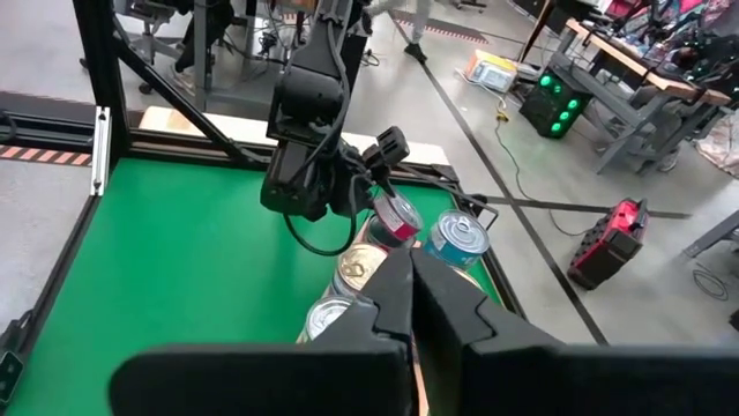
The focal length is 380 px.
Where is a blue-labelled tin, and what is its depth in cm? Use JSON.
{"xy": [457, 242], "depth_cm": 57.8}
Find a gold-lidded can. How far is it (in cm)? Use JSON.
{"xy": [363, 258], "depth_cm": 54.2}
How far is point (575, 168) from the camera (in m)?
3.678
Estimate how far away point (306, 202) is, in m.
0.444
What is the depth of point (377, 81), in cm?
384.1
